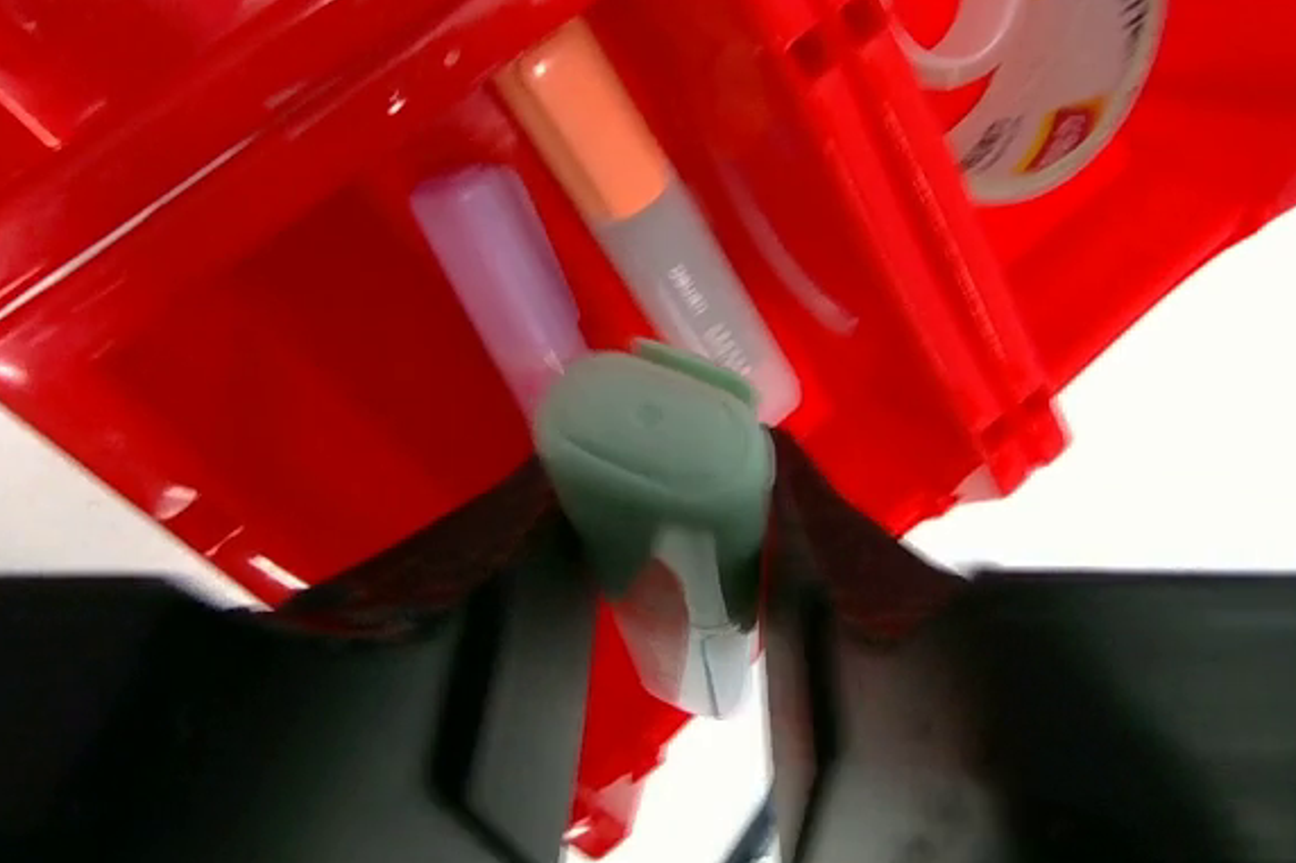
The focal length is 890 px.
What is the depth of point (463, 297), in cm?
18.8
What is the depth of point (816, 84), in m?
0.137
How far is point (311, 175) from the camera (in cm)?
11.2
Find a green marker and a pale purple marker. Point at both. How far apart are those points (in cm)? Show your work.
Green marker: at (655, 449), depth ≈ 9.9 cm
Pale purple marker: at (479, 223), depth ≈ 17.9 cm
Offset in the image plane ≈ 5.4 cm
Depth offset = 17.9 - 9.9 = 8.0 cm
Distance = sqrt(offset in the image plane^2 + depth offset^2) = sqrt(5.4^2 + 8.0^2) = 9.7 cm
